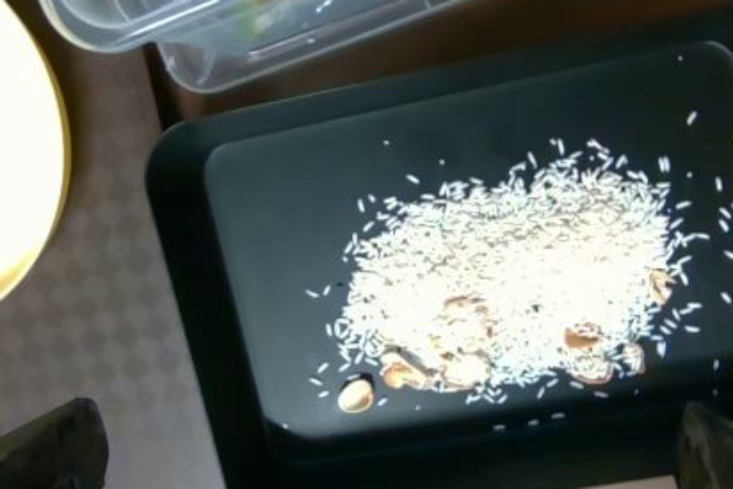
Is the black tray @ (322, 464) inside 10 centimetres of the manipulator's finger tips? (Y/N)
N

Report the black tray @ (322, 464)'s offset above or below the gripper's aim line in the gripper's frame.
down 15.5 centimetres

